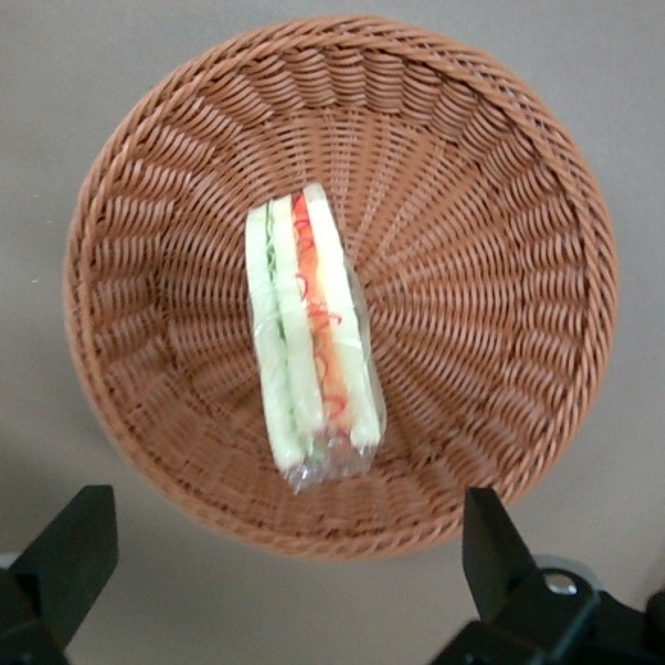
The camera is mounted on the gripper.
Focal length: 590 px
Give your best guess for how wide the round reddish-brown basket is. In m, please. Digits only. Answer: 0.290
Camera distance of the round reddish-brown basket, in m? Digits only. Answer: 0.351
